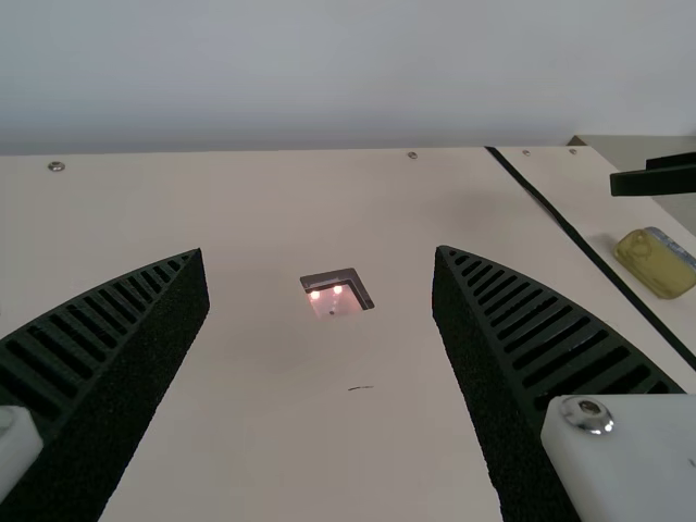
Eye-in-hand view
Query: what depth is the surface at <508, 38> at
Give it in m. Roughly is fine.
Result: Approximately 0.64 m.
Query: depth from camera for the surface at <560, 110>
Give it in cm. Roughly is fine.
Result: Around 82 cm.
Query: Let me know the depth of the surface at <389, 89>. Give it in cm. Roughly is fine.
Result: 62 cm.
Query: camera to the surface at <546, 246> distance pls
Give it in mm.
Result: Roughly 571 mm.
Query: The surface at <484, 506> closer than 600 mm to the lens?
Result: Yes.
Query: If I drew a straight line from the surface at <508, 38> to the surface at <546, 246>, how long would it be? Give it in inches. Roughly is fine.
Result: Somewhere around 13 in.
